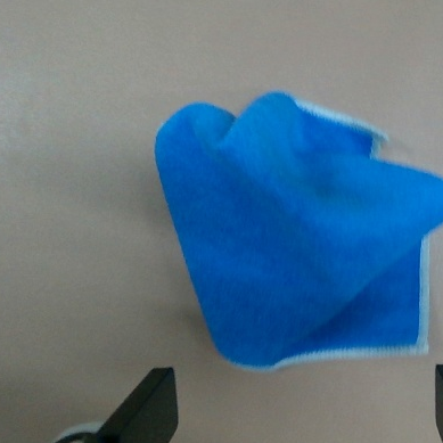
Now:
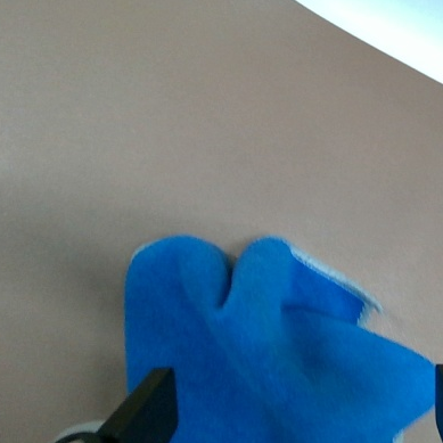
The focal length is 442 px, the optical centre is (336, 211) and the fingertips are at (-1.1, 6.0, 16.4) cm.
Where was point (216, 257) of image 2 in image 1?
[222, 114]
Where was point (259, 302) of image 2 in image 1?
[259, 135]
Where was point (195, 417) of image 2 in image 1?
[238, 255]
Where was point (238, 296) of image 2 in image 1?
[237, 130]
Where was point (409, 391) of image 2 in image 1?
[419, 201]
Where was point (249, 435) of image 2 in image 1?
[285, 259]
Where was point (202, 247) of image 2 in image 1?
[208, 107]
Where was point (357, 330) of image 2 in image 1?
[367, 161]
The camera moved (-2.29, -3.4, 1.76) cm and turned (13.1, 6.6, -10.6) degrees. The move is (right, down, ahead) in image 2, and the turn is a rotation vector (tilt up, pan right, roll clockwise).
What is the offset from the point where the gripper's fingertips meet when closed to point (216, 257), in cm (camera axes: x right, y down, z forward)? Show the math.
In image 1: (222, 114)
Lens distortion: small
Without the rotation = (222, 114) rotated by (-13.1, -6.6, 10.6) degrees = (181, 191)
Disparity in y = 191 - 257 = -66 px
Pixels from centre = 191 - 211 = -20 px
Depth = (focal length * move down - pixels from centre * move ahead) / disparity = (442 * (-3.4) - (-20) * 1.76) / (-66) = (-1502.8 - (-35.2)) / (-66) = -1467.6 / (-66) = 22.2 cm
Right of the camera = (x - centre x) * depth / focal length = (216 - 336) * 22.2 / 442 = -6.0 cm
Down from the camera = (y - centre y) * depth / focal length = (257 - 211) * 22.2 / 442 = 2.3 cm
From the fingertips = (right, down, depth) - fingertips = (-6.0, 2.3, 22.2) - (-1.1, 6.0, 16.4) = (-4.9, -3.7, 5.8) cm
If I closed now, would that point be between the fingertips? no
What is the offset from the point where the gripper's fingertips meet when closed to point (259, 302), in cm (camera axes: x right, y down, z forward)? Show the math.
In image 1: (259, 135)
Lens distortion: small
Without the rotation = (259, 135) rotated by (-13.1, -6.6, 10.6) degrees = (213, 218)
Disparity in y = 218 - 302 = -84 px
Pixels from centre = 218 - 211 = 7 px
Depth = (focal length * move down - pixels from centre * move ahead) / disparity = (442 * (-3.4) - 7 * 1.76) / (-84) = (-1502.8 - 12.32) / (-84) = -1515.12 / (-84) = 18.0 cm
Right of the camera = (x - centre x) * depth / focal length = (259 - 336) * 18.0 / 442 = -3.1 cm
Down from the camera = (y - centre y) * depth / focal length = (302 - 211) * 18.0 / 442 = 3.7 cm
From the fingertips = (right, down, depth) - fingertips = (-3.1, 3.7, 18.0) - (-1.1, 6.0, 16.4) = (-2.0, -2.3, 1.6) cm
If I closed now, would that point be between the fingertips? no
